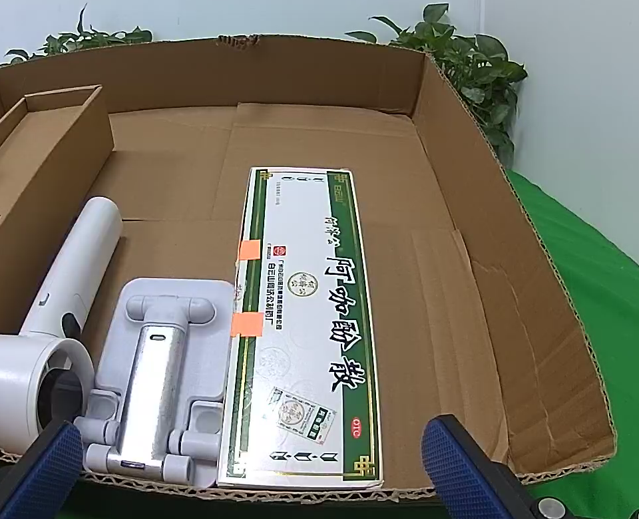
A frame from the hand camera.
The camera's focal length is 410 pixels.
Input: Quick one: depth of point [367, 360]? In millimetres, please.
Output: about 151 millimetres
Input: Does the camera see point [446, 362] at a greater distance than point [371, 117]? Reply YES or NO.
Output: NO
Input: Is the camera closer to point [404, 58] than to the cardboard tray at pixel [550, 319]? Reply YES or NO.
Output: NO
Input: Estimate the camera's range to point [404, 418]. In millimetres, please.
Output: about 184 millimetres
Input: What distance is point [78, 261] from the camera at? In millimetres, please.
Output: about 189 millimetres
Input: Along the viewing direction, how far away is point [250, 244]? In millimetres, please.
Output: about 187 millimetres
